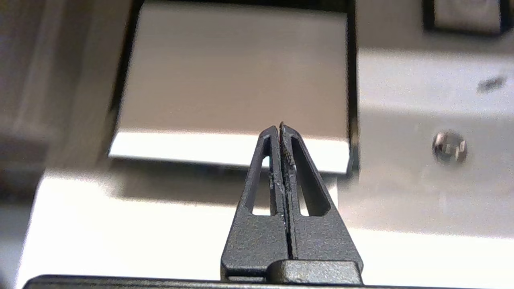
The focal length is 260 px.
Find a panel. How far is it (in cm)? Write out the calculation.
Pixel: (236, 72)
Endpoints: (127, 82), (347, 87)
Size in pixels = √((347 - 127)² + (87 - 82)²) = 220 px
Physical size ≈ 20.2 cm
Distance = focal length · physical size / size in pixels = 260 · 20.2 / 220 = 23.9 cm
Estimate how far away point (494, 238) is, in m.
0.411
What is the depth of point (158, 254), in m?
0.263
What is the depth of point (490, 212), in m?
0.425
